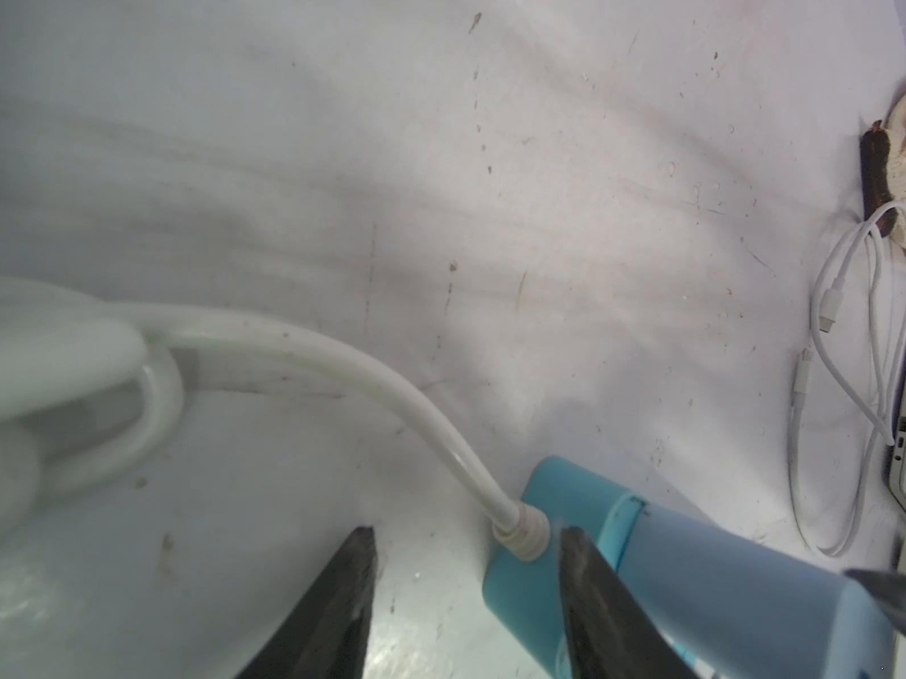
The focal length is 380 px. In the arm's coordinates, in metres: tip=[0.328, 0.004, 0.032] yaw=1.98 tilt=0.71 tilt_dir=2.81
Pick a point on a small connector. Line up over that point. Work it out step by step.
Small connector: at (830, 300)
Where the gripper would land: (445, 523)
Error right in the image ≈ 0.256 m
Error up in the image ≈ 0.073 m
Image right, in the arm's axes = (cos(yaw), sin(yaw)) = (cos(1.98), sin(1.98)) = (-0.398, 0.917)
Image up, in the arm's axes = (-sin(yaw), cos(yaw)) = (-0.917, -0.398)
Move = error right × image right + error up × image up = 0.256 × (-0.398, 0.917) + 0.073 × (-0.917, -0.398) = (-0.169, 0.206) m
New position = tip + move = (0.328, 0.004) + (-0.169, 0.206) = (0.159, 0.210) m
Length of the move = √((-0.169)² + 0.206²) = 0.266 m
Lined up already (within 0.02 m)? 0.266 ≥ 0.02, so no
